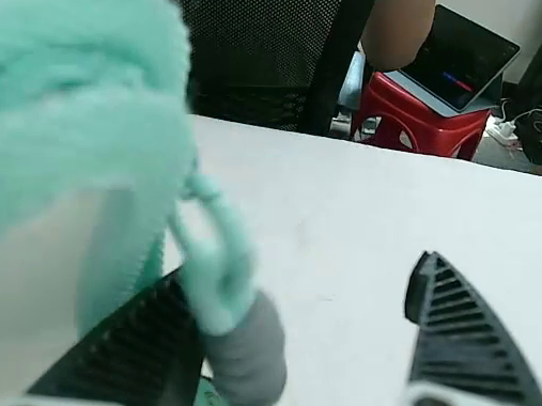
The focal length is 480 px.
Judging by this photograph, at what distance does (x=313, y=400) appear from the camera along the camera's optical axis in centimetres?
23.9

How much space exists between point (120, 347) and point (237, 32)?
18.72 inches

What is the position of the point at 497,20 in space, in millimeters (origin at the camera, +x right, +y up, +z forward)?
(818, 659, 1760)

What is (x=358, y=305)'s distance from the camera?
0.933 ft

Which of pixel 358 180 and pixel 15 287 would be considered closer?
pixel 15 287

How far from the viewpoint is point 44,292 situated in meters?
0.256

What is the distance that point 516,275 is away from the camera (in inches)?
13.00

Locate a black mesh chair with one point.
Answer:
(226, 20)

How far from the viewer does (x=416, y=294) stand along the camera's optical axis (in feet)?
0.387

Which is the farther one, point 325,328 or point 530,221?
point 530,221

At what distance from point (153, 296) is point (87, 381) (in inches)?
1.02

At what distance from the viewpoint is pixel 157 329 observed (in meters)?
0.099

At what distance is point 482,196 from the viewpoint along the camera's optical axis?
1.261 feet

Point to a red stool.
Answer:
(418,116)

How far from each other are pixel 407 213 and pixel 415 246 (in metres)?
0.032

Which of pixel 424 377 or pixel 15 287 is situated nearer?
pixel 424 377

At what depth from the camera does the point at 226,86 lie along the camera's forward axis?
0.578 metres

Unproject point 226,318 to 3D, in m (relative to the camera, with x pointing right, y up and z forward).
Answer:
(-0.010, -0.026, 0.106)

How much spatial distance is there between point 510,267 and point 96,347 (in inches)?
12.22
